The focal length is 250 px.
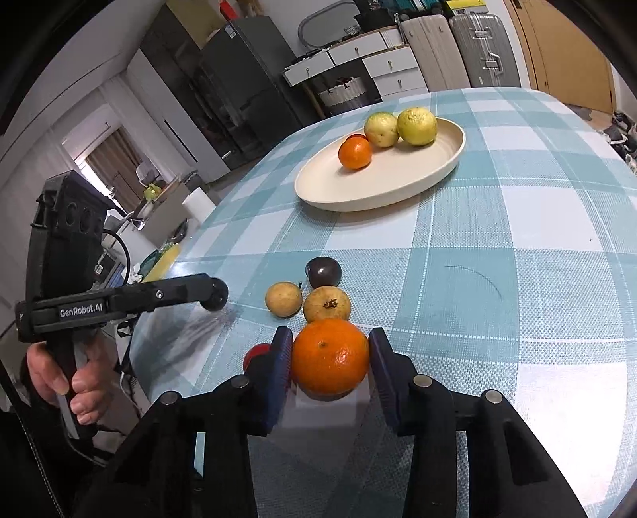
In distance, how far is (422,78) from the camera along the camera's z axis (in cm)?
109.9

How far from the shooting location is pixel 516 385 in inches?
3.24

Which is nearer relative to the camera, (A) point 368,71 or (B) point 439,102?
(B) point 439,102

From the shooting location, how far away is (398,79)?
1173 millimetres

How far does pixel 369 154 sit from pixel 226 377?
26.4cm

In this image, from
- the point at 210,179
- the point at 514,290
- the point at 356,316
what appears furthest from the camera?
the point at 210,179

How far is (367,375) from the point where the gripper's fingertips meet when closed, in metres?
0.03

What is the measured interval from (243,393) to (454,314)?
0.367 feet

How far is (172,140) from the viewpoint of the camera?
2.42 m

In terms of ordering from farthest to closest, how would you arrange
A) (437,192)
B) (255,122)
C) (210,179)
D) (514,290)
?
(210,179) → (255,122) → (437,192) → (514,290)

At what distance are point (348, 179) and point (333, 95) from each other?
5.396ft

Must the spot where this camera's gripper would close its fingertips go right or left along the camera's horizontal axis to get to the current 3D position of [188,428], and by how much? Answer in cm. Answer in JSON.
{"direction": "left", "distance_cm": 5.0}

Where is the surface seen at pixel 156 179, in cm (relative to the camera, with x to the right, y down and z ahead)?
(-281.9, -156.7, 299.5)

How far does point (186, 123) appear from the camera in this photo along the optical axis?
6.978 feet

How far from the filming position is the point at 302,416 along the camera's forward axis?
0.12 metres

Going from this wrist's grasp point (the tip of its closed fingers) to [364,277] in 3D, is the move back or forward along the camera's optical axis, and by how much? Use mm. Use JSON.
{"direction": "forward", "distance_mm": 40}

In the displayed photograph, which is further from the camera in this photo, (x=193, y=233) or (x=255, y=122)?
(x=255, y=122)

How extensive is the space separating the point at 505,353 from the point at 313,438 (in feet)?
0.36

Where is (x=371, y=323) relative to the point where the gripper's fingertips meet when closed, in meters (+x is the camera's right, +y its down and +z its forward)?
(0.024, -0.008, 0.015)

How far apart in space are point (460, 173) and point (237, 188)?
1.455ft

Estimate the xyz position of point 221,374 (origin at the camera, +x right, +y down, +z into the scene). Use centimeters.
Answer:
(-8.8, 7.9, 17.3)

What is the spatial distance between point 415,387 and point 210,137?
3.10 meters

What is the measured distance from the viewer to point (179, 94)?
1.77m

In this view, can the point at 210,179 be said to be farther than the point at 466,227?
Yes

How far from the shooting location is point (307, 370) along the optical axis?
0.11 m

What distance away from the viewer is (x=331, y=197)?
254 mm

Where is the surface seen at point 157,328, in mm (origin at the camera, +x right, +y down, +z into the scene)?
(-245, 74, 279)
